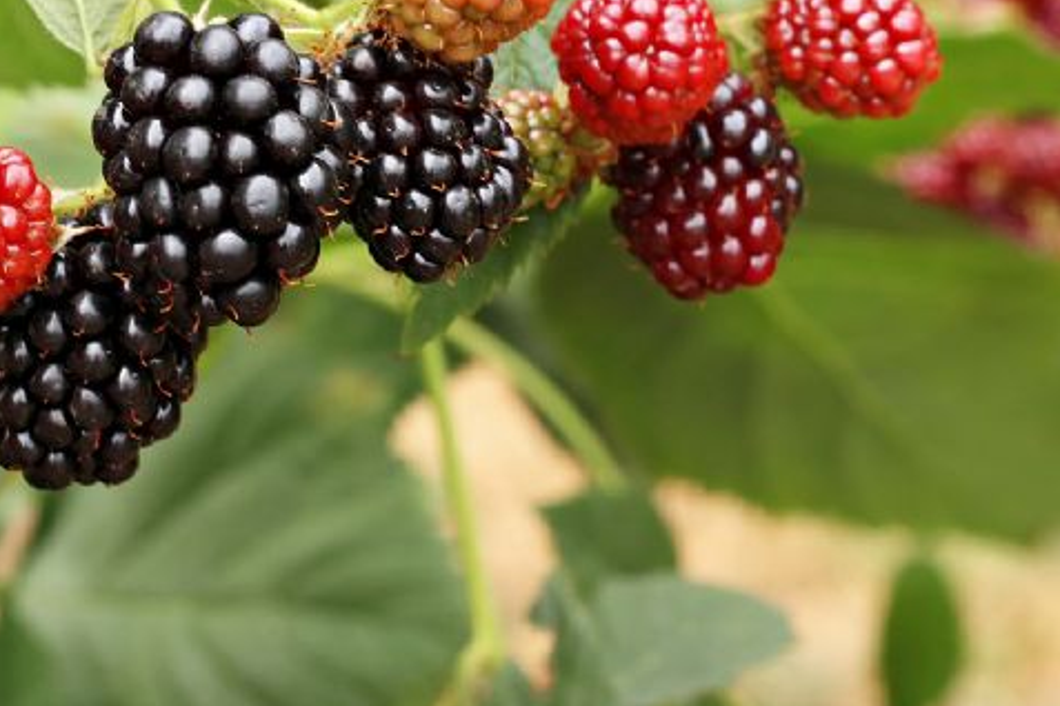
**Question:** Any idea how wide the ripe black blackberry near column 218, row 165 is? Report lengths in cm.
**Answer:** My estimate is 1.9 centimetres.

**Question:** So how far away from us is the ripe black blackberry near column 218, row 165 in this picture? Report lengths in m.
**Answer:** It's roughly 0.244 metres from the lens.

